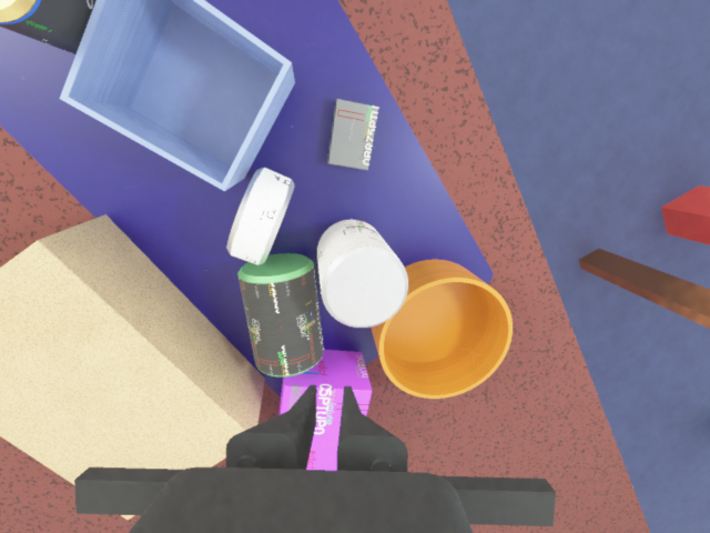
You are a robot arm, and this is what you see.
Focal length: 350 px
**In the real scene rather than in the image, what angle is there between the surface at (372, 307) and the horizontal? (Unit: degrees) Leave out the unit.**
0

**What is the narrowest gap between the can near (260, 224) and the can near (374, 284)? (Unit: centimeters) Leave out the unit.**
4.6

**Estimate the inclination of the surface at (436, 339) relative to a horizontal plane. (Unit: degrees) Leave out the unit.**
0

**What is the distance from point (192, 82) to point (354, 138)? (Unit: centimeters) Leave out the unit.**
15.3

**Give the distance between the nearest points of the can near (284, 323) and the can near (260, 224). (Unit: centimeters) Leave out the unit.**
0.5

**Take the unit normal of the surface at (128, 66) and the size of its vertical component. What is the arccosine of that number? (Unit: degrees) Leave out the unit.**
90

